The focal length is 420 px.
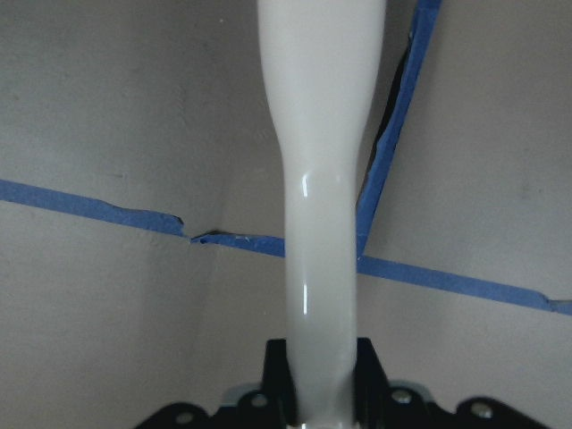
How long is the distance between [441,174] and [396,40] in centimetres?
6.4

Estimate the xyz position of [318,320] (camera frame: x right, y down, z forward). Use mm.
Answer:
(10, 32, 128)

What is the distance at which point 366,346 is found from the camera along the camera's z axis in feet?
0.490

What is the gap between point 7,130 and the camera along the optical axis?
18.4 cm

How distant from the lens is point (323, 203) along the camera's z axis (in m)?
0.125

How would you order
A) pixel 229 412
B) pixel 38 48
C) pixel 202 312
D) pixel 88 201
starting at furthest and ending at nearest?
pixel 202 312
pixel 88 201
pixel 38 48
pixel 229 412

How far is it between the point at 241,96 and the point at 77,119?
74 millimetres

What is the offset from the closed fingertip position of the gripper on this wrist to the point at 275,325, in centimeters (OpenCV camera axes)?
(-1.8, 0.0, 5.9)

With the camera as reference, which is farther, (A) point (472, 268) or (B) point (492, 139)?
(A) point (472, 268)

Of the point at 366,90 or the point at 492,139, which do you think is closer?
the point at 366,90

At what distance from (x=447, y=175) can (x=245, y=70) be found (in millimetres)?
105

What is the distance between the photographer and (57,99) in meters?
0.181

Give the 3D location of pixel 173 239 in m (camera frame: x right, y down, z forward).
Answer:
(-0.055, 0.012, 0.203)

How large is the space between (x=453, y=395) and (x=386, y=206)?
123mm

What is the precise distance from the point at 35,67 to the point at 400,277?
0.637ft

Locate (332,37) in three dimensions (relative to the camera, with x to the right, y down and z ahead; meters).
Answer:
(0.013, -0.051, 0.118)

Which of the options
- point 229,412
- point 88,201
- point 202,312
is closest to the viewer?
point 229,412

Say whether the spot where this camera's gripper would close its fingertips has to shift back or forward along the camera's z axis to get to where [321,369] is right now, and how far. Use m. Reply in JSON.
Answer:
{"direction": "back", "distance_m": 0.031}

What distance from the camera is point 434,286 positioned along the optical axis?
21.4cm

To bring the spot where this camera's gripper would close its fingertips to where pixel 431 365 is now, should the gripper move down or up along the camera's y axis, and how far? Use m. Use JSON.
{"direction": "down", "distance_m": 0.025}

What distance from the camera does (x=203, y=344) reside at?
0.222m

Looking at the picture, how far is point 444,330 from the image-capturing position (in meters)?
0.223

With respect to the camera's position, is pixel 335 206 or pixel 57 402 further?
pixel 57 402

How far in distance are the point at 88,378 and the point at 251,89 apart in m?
0.178

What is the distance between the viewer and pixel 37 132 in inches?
7.28

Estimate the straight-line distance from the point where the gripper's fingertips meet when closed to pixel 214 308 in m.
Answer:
0.075

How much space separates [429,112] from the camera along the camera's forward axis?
0.185 meters
